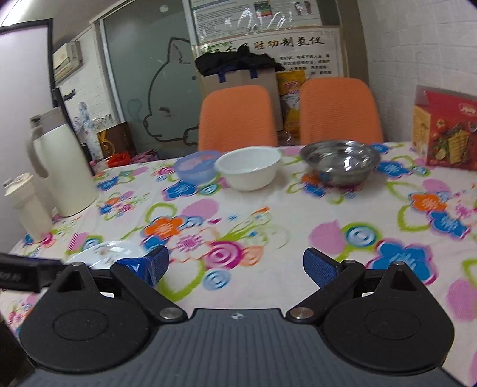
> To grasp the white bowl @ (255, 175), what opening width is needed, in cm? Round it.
About 9 cm
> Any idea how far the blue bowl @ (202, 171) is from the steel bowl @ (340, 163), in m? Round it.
About 0.25 m
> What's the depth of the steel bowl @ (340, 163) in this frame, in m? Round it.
About 0.37 m
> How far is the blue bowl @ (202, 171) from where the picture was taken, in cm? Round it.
About 40 cm
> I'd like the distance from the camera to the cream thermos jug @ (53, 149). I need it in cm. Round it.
About 35 cm
